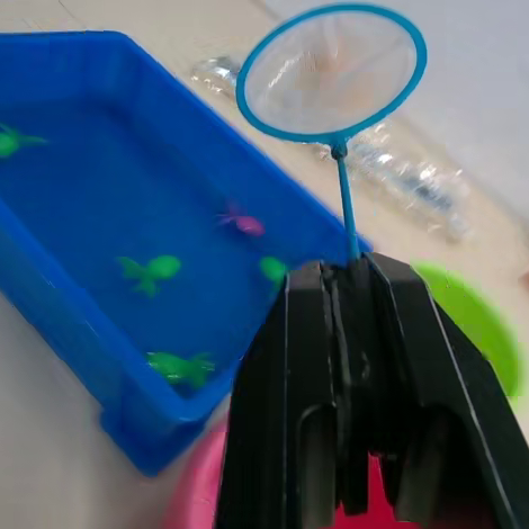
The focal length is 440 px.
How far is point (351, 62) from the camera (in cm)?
17.9
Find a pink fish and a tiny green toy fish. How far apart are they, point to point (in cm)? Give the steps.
Pink fish: at (250, 225), depth: about 34.8 cm
Tiny green toy fish: at (162, 267), depth: about 29.6 cm
Offset across the image: about 6.2 cm
Depth offset = 34.8 - 29.6 = 5.2 cm
Distance = sqrt(offset across the image^2 + depth offset^2) = sqrt(6.2^2 + 5.2^2) = 8.1 cm
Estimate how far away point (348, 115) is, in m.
0.175
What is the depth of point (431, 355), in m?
0.062
